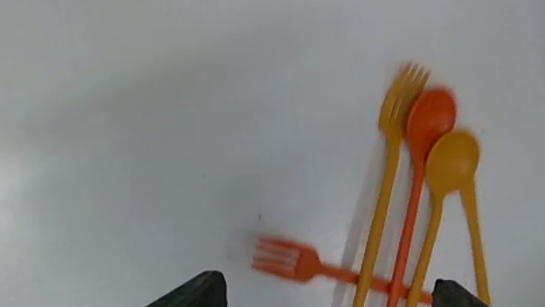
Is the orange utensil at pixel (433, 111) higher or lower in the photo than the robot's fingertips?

Higher.

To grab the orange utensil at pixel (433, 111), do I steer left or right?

Right.

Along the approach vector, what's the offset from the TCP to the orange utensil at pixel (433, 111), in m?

0.186 m.

